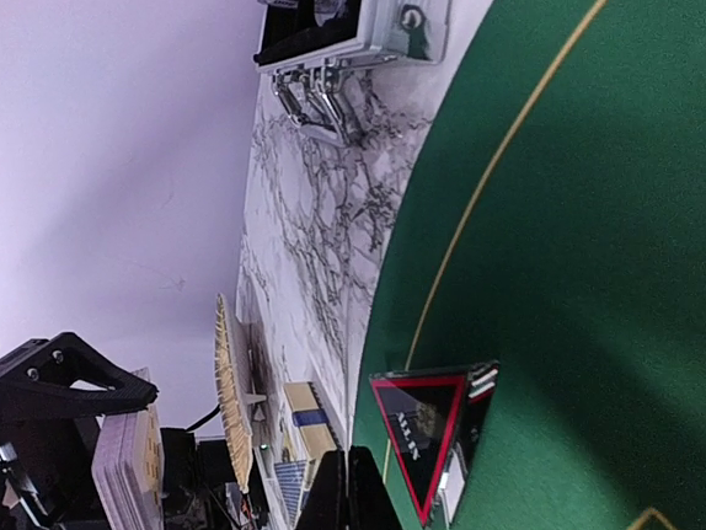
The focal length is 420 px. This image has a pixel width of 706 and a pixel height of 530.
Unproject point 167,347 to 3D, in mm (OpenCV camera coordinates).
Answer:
(-300, 136, 637)

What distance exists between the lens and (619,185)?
0.077m

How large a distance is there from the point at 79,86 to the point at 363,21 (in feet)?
1.521

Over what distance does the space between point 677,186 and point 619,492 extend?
6.6 centimetres

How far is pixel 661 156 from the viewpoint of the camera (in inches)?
2.64

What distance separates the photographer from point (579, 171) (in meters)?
0.087

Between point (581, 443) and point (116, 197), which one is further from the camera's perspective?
point (116, 197)

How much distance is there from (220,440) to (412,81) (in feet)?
1.685

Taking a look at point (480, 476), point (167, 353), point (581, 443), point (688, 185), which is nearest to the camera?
point (688, 185)

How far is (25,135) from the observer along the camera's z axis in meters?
0.407

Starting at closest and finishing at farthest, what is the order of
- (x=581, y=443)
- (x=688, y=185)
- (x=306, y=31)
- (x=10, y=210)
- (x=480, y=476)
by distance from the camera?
(x=688, y=185)
(x=581, y=443)
(x=480, y=476)
(x=306, y=31)
(x=10, y=210)

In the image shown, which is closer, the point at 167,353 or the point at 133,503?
the point at 133,503

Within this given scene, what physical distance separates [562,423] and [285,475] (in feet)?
0.740

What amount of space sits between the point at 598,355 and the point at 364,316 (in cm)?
12.6

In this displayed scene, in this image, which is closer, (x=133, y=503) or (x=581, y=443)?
(x=581, y=443)

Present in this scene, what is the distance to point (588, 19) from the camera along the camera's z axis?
78 millimetres

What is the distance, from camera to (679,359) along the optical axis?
64mm

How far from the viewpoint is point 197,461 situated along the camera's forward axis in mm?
489

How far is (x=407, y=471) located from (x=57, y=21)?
0.563 metres

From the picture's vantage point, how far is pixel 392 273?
6.73 inches

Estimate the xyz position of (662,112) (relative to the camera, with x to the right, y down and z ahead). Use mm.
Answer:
(62, -30, 65)

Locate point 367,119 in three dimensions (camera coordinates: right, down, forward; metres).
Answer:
(0.007, -0.070, 0.197)

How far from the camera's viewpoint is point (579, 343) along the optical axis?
8.7 cm
